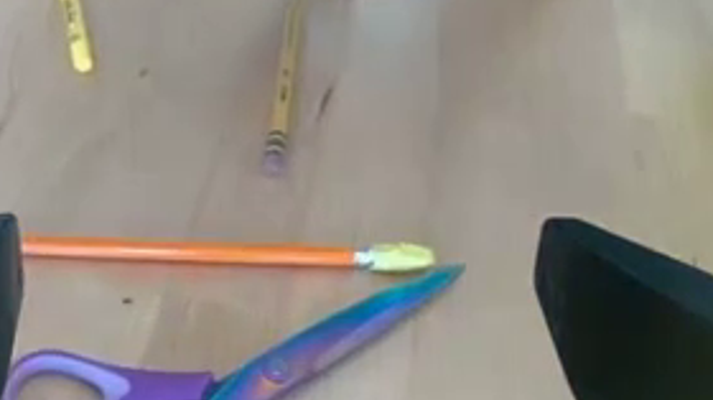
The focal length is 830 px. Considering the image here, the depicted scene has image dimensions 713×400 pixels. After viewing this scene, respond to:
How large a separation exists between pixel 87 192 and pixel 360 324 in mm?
124

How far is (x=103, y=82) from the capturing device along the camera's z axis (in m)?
0.378

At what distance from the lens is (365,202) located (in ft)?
1.194

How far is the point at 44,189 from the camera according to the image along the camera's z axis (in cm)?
33.2

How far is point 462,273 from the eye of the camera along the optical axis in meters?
0.351

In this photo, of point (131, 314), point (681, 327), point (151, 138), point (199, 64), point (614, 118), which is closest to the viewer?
point (681, 327)

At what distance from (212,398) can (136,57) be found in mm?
184

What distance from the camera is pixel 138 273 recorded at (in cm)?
31.7

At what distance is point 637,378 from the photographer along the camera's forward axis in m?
0.096

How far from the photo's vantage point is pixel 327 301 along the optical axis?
1.078ft

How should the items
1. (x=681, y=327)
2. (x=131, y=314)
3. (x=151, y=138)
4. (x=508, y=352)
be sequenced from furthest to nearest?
1. (x=151, y=138)
2. (x=508, y=352)
3. (x=131, y=314)
4. (x=681, y=327)

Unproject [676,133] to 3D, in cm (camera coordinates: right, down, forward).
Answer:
(15.0, -3.3, 43.3)

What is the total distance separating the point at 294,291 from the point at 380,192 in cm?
6.7

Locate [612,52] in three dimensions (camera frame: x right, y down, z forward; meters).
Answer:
(0.132, -0.079, 0.465)

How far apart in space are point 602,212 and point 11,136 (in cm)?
26.2

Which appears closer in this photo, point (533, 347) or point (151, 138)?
point (533, 347)

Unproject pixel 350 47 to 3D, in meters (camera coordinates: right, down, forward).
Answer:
(-0.005, -0.079, 0.428)

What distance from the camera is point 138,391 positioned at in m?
0.277

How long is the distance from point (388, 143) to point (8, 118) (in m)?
0.174

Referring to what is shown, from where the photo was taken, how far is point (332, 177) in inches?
14.55

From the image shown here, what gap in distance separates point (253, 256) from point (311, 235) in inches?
1.15

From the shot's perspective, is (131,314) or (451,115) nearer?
(131,314)
